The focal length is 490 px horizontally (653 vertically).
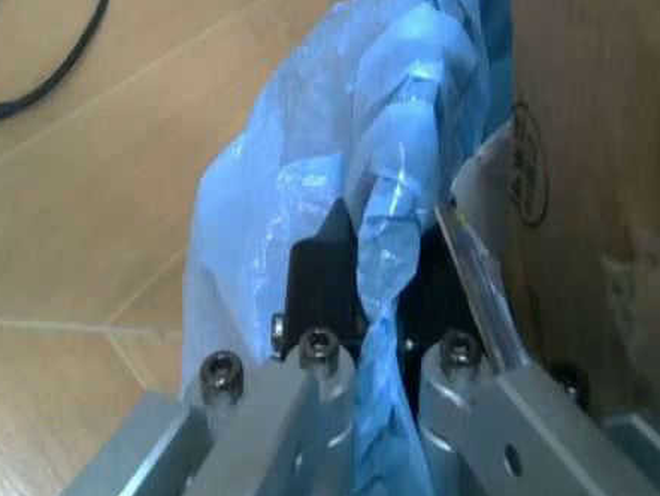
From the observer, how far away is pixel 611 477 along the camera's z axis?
0.069m

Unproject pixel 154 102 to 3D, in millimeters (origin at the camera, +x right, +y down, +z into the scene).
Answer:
(-171, -107, 465)

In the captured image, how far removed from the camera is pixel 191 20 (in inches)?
20.59

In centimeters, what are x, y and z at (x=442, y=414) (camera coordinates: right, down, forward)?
(2.2, 2.4, 9.6)

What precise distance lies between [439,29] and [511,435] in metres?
0.080

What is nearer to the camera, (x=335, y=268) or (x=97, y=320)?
(x=335, y=268)

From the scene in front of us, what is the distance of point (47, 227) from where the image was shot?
38.1cm

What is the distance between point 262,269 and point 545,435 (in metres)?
0.088

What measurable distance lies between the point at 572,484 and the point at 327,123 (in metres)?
0.101

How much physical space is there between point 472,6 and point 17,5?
473mm

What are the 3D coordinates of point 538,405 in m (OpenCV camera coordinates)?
(0.033, 0.019, 0.079)

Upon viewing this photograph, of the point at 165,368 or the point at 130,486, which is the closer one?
the point at 130,486

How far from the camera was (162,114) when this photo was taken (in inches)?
18.22

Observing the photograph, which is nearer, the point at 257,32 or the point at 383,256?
the point at 383,256

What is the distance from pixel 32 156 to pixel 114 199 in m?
0.071

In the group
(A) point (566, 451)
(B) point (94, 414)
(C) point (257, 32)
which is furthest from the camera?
(C) point (257, 32)

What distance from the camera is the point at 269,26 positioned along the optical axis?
567 millimetres

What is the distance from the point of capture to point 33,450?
0.323 meters

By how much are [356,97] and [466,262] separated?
0.047 m

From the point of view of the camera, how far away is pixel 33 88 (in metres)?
0.419

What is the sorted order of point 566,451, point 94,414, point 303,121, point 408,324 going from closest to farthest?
point 566,451, point 408,324, point 303,121, point 94,414

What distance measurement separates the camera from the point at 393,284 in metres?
0.107

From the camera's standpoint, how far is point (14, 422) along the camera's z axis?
0.324 m
